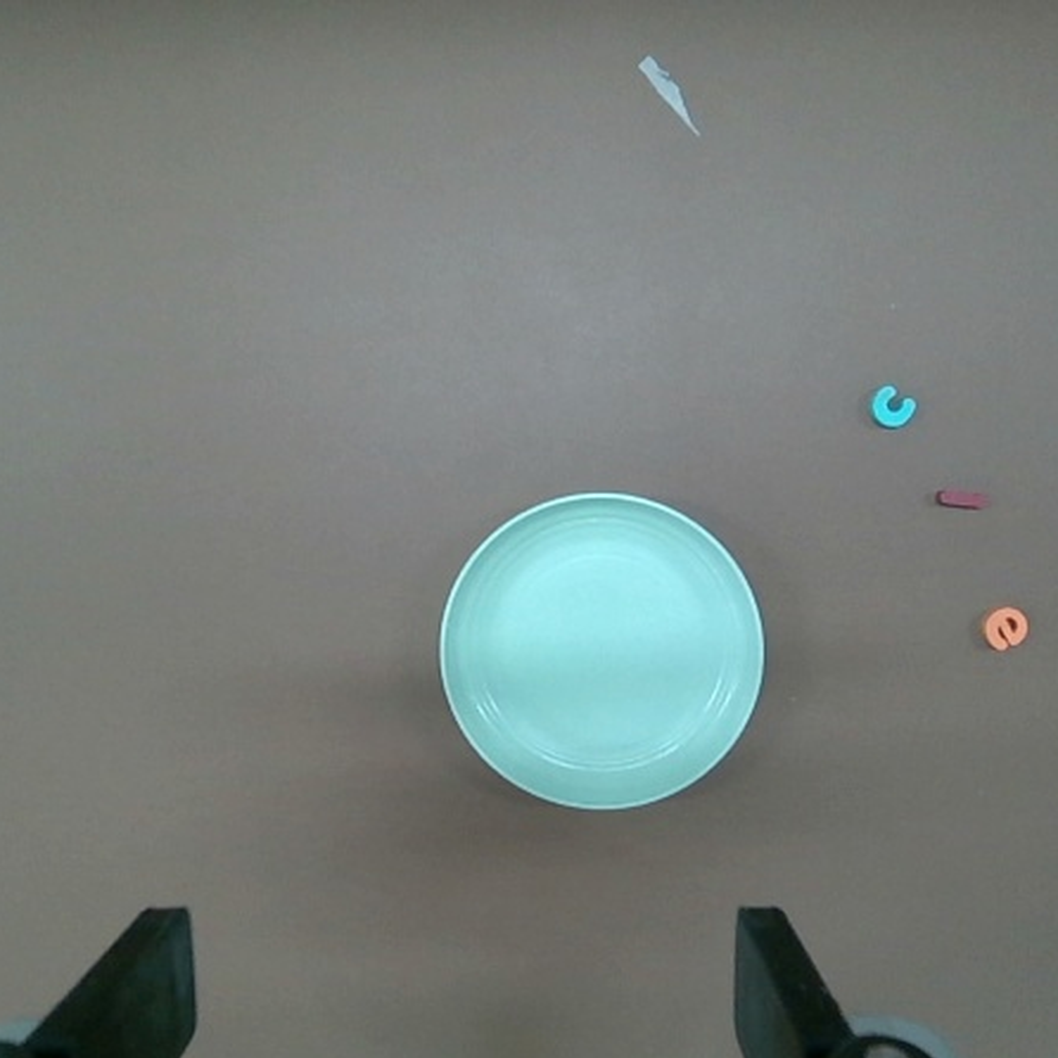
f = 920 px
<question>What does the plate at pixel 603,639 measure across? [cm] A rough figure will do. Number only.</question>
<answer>20</answer>
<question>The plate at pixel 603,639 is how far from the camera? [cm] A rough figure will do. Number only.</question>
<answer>58</answer>
